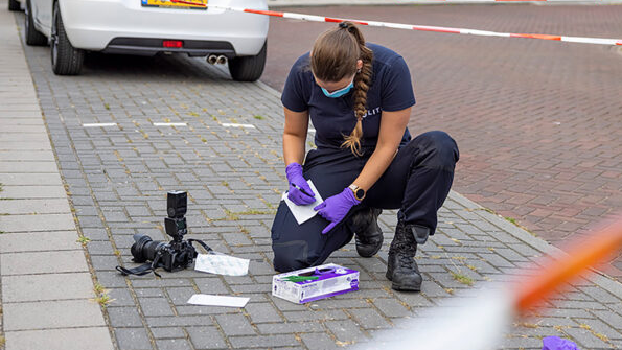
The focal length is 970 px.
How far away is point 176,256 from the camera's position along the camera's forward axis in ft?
14.1

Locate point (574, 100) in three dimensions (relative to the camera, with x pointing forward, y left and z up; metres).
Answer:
(9.89, -2.72, 0.77)

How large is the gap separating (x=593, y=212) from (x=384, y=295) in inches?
82.6

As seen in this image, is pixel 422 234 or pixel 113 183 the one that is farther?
pixel 113 183

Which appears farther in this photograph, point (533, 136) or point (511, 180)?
point (533, 136)

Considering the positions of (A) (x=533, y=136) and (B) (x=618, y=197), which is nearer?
(B) (x=618, y=197)

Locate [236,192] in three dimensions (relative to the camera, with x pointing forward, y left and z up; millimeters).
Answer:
(5735, 438, -105)

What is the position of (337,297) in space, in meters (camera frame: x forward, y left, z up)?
(4.13, -0.11, -0.52)

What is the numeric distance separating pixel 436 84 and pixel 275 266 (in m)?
6.80

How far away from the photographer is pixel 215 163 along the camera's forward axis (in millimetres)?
6446

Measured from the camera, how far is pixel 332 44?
3.97 m

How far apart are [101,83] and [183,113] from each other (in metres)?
1.66

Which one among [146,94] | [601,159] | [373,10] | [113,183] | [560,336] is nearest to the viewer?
[560,336]

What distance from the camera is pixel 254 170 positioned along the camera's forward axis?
631 centimetres

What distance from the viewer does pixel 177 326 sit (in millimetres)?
3704

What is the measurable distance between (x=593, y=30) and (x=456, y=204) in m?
13.1

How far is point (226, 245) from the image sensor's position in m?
4.75

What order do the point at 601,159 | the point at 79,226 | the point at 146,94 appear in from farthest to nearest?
the point at 146,94
the point at 601,159
the point at 79,226

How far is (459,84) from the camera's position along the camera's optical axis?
430 inches

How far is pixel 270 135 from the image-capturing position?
7.43 meters

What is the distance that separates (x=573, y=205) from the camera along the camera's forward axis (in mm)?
5884

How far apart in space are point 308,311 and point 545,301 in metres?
1.03

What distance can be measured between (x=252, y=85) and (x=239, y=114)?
67.5 inches
